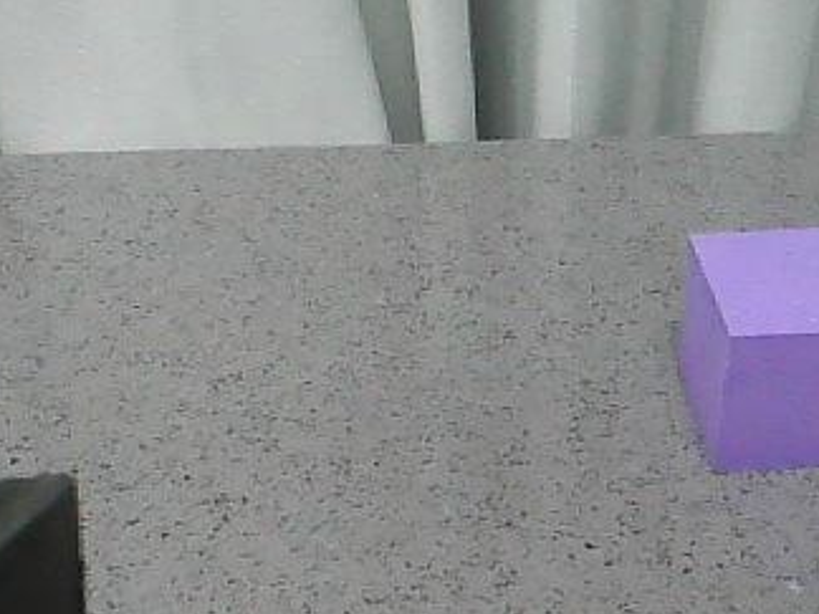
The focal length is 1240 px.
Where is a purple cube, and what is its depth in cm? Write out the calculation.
Location: (797, 344)
Edges: (797, 228), (797, 466)
Apparent size = 466 − 228 = 238 px
True size ≈ 8.3 cm
Distance = focal length × true size ÷ apparent size = 1240 × 8.3 ÷ 238 = 43.2 cm
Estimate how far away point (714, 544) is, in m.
0.398
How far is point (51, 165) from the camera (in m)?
0.612
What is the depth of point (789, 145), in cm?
61.3
